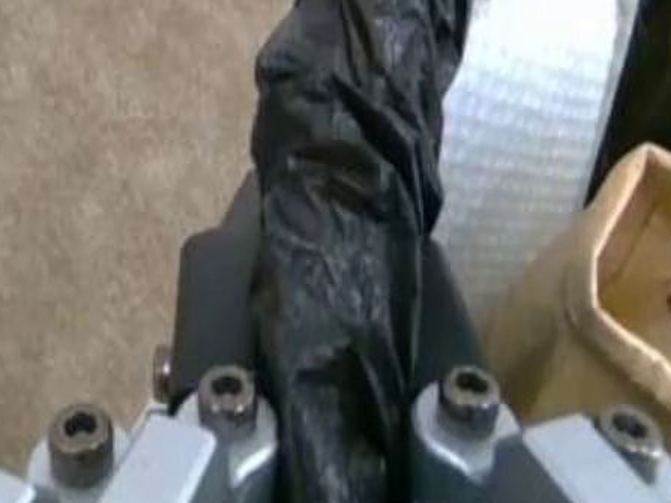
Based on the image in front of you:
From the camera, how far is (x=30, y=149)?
54.8 centimetres

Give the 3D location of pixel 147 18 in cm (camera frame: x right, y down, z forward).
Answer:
(-18.2, -16.8, 68.1)

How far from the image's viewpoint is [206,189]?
0.651 metres

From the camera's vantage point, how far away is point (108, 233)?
0.566m

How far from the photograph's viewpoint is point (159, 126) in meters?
0.642

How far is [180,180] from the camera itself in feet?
2.082

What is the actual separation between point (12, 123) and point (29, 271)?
98 mm

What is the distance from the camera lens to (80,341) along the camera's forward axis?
1.700 feet

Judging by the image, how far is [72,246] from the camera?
0.541 m

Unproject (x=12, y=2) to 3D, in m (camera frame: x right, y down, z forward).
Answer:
(-0.276, -0.160, 0.587)

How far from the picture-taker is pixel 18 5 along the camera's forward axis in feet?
1.937

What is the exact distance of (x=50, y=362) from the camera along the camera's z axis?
497 millimetres

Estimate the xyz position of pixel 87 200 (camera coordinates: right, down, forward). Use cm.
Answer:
(-20.0, -3.1, 56.5)

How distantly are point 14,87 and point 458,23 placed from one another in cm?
51.8
